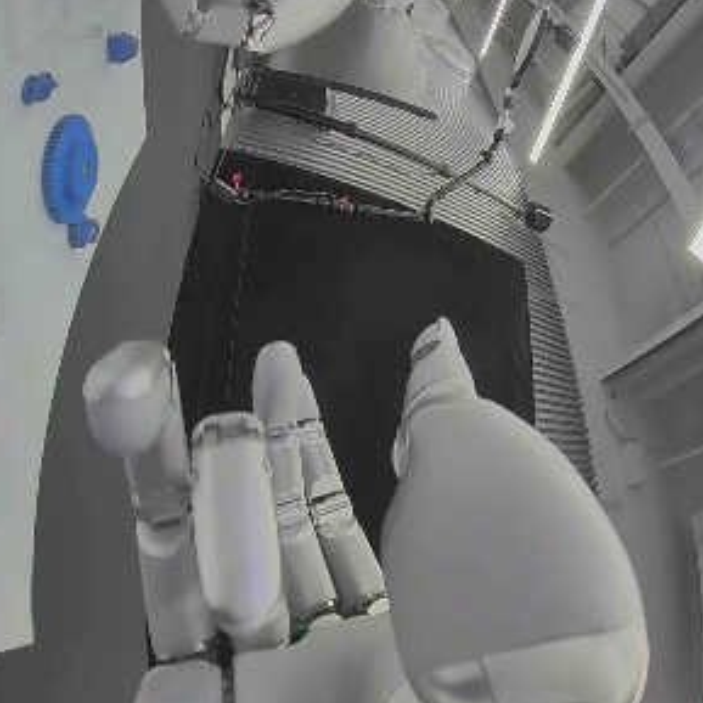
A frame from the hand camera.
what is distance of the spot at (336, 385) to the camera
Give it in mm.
I'd estimate 957 mm.
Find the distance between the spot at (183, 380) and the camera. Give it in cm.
83.6 cm or so.
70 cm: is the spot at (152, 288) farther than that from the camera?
nope
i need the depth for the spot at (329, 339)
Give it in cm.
Around 99.2 cm.
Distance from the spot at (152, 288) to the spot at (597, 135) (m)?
approx 3.658 m
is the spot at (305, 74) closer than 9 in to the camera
nope
